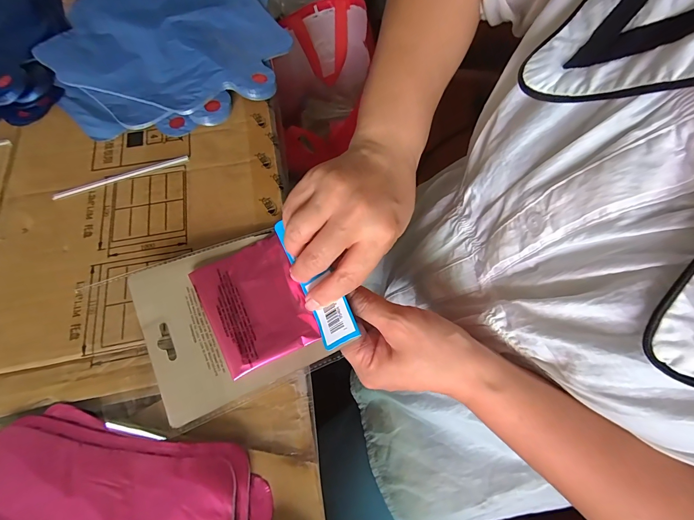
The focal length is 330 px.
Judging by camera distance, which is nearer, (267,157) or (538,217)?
(538,217)

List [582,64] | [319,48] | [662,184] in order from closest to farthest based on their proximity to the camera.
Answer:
[662,184]
[582,64]
[319,48]

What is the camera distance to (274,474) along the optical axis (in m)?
0.217

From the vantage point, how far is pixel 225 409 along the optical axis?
23.3 centimetres

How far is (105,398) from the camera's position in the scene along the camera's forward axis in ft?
0.784

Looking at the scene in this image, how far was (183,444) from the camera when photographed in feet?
0.719

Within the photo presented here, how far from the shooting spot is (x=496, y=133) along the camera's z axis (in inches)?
9.06

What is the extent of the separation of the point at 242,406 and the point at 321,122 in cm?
59.5

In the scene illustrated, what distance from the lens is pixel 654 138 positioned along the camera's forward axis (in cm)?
15.0

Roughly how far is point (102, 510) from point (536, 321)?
0.935ft

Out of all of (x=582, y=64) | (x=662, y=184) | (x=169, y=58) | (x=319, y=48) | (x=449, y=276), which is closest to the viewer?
(x=662, y=184)

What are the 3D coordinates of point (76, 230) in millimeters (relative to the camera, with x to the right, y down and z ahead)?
(-233, -26, 288)

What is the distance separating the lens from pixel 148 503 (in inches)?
7.95

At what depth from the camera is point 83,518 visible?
0.653 ft

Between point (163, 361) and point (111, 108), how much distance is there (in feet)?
0.893

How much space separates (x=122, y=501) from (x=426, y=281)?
0.907 ft

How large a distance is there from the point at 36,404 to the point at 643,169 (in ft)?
1.275

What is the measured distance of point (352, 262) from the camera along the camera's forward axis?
0.734 ft

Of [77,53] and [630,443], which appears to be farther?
[77,53]

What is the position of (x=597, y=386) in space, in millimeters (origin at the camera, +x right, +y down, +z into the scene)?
(134, 67, 179)

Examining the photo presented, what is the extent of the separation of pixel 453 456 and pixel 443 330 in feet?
0.655

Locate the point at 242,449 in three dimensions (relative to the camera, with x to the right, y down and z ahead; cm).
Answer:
(-6.9, 12.5, 22.1)

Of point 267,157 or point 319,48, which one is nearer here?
point 267,157
